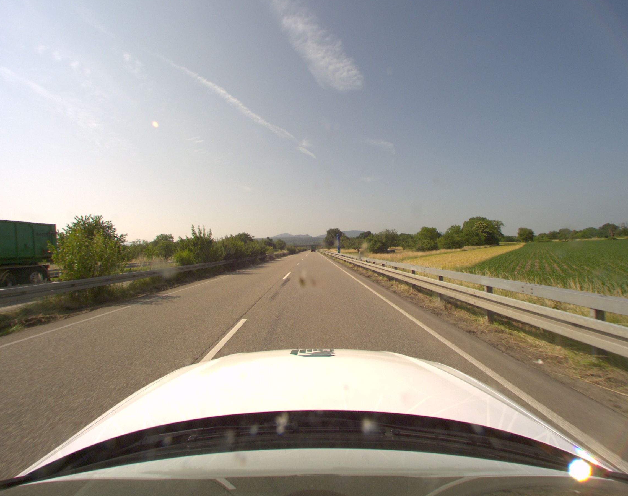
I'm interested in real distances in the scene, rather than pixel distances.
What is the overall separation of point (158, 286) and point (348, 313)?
9.78 m

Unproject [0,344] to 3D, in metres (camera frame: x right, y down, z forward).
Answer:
(-5.25, 1.61, 4.41)

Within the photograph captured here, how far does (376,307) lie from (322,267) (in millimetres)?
14980

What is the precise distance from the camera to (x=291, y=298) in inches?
331

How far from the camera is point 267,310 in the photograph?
265 inches

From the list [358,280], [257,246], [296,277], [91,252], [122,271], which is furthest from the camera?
[257,246]

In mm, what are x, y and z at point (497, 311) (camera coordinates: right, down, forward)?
(3091, 1057, 4587)

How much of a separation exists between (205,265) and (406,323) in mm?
15069

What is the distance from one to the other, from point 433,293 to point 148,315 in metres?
7.87

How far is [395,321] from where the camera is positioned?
18.6 feet

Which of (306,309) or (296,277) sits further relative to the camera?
(296,277)

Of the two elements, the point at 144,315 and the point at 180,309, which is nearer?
the point at 144,315

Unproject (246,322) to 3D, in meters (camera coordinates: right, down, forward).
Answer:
(-1.42, 1.55, 5.61)

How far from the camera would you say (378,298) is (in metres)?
8.12

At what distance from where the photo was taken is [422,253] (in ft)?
191

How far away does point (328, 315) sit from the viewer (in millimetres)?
6199

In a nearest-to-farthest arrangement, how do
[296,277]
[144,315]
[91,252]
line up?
[144,315], [91,252], [296,277]

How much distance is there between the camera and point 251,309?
22.4ft

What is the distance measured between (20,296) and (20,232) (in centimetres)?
928

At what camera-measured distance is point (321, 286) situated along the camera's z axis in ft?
36.2

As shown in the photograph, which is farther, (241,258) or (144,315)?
(241,258)

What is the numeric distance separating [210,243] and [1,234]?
30.2 feet

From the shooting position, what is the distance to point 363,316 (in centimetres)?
604
